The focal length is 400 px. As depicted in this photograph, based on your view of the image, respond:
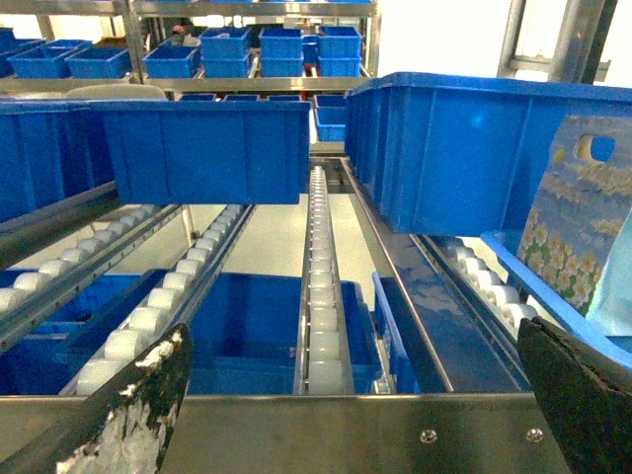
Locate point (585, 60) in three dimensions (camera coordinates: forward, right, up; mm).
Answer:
(793, 525, 374)

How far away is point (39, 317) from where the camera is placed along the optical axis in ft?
1.269

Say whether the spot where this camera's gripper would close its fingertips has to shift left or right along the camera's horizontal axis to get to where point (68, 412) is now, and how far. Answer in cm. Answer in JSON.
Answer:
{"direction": "left", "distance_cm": 13.6}

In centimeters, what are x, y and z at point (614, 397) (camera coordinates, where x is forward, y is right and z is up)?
(7.1, 5.3, -2.8)

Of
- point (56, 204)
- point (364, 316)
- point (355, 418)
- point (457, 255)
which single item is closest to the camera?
point (355, 418)

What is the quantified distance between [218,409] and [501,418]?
5.57 inches

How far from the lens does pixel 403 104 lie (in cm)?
40.9

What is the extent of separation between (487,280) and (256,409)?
290 mm

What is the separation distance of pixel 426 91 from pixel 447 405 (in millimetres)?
308

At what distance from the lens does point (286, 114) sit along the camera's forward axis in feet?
2.086

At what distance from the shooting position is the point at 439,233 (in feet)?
1.508

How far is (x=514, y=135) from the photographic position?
0.411 metres

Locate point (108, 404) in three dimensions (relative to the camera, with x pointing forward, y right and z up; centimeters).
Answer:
(7.0, -3.9, -2.8)

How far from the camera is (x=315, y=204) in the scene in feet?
2.296

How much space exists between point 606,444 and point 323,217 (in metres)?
0.545

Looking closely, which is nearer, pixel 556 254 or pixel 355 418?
pixel 355 418

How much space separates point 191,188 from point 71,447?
2.125 feet

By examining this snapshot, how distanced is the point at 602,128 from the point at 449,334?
0.195 m

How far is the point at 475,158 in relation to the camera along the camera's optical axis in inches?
16.54

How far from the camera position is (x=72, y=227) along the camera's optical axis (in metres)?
0.591

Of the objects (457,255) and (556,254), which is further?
(457,255)

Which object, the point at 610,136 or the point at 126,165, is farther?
the point at 126,165

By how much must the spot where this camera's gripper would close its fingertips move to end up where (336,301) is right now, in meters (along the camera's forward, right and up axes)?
(0.252, 0.001, -0.027)

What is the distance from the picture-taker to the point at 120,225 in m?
0.568

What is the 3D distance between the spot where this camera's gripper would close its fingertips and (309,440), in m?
0.124

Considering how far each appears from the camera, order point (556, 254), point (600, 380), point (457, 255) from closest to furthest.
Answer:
point (600, 380)
point (556, 254)
point (457, 255)

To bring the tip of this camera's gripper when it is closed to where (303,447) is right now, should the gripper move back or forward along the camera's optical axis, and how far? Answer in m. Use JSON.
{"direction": "forward", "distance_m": 0.097}
